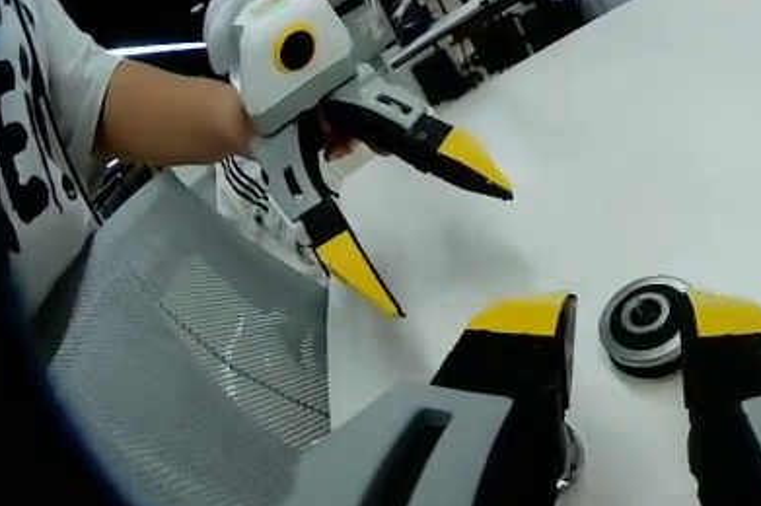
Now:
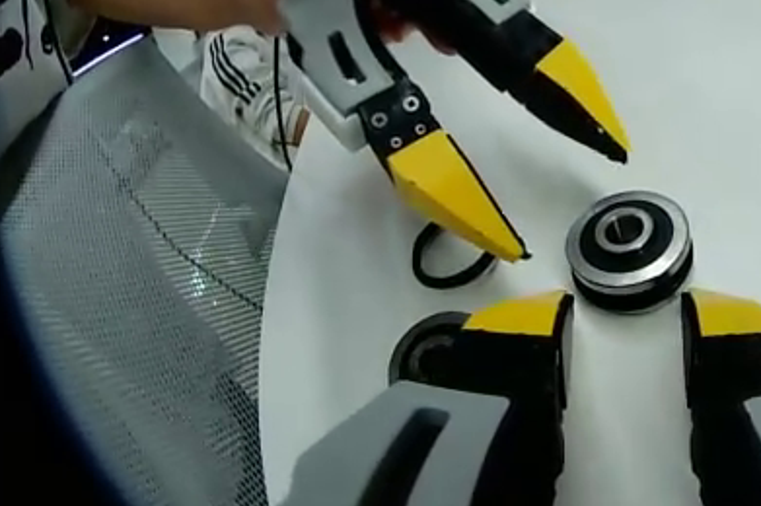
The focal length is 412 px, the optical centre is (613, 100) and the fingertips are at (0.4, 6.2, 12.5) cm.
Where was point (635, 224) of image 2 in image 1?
[654, 307]
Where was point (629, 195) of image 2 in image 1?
[646, 280]
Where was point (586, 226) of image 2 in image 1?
[614, 312]
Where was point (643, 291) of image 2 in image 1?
[664, 363]
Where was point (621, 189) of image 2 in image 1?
[639, 276]
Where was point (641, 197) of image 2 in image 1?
[656, 281]
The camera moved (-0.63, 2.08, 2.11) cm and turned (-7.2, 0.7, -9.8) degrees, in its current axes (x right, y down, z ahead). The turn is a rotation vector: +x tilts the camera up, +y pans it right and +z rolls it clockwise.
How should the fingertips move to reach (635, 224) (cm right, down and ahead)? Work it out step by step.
In image 1: (654, 307)
Lens distortion: too large to triangulate
Estimated depth ≈ 13.2 cm
Right of the camera = (x − centre x) × depth / focal length = (635 − 613) × 13.2 / 412 = 0.7 cm
Down from the camera = (y − centre y) × depth / focal length = (224 − 100) × 13.2 / 412 = 4.0 cm
From the fingertips = (right, down, depth) − fingertips = (0.7, 4.0, 13.2) − (0.4, 6.2, 12.5) = (0.3, -2.2, 0.7) cm
If I closed now, would that point be between the fingertips? no
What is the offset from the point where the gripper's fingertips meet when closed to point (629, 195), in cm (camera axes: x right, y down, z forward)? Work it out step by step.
In image 1: (646, 280)
Lens distortion: too large to triangulate
Estimated depth ≈ 14.4 cm
Right of the camera = (x − centre x) × depth / focal length = (629 − 613) × 14.4 / 412 = 0.6 cm
Down from the camera = (y − centre y) × depth / focal length = (195 − 100) × 14.4 / 412 = 3.3 cm
From the fingertips = (right, down, depth) − fingertips = (0.6, 3.3, 14.4) − (0.4, 6.2, 12.5) = (0.2, -2.9, 1.9) cm
If I closed now, would that point be between the fingertips? no
